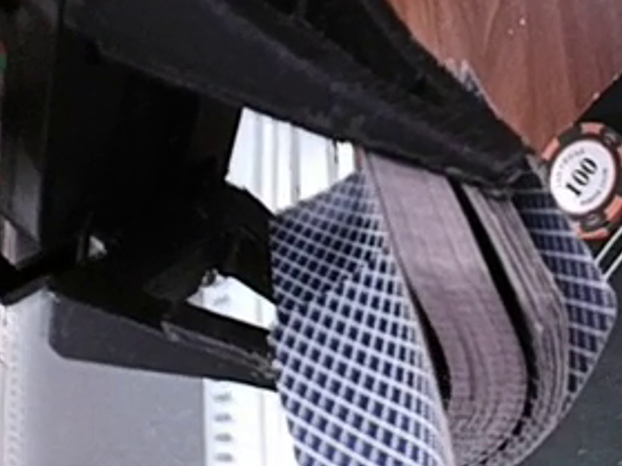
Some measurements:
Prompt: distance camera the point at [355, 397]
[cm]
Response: 12.2 cm

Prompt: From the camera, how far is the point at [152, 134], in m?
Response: 0.165 m

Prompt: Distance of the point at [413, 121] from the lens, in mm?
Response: 117 mm

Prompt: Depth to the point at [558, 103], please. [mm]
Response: 279 mm

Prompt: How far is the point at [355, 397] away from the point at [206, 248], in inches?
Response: 2.7 in

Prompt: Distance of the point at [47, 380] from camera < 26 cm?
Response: no

